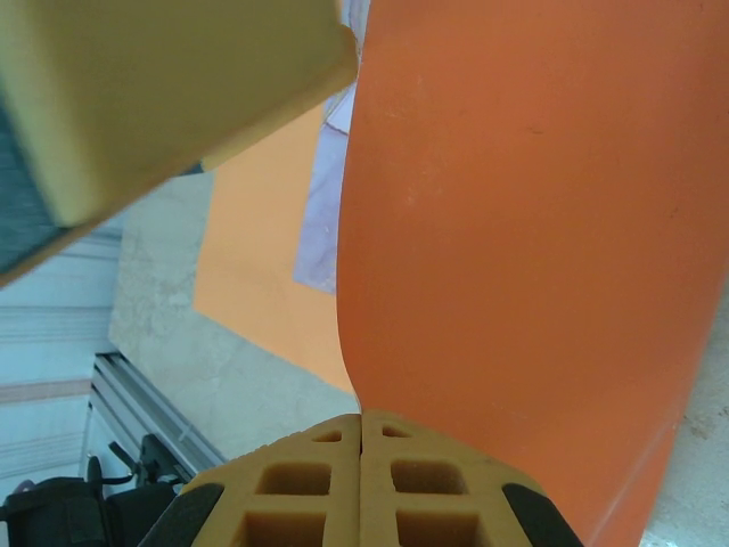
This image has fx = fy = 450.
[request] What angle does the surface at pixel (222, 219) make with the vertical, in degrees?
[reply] 90 deg.
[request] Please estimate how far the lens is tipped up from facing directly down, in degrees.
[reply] 43 deg.
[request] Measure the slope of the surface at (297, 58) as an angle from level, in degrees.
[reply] 79 deg.
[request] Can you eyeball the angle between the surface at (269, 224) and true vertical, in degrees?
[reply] 90 deg.
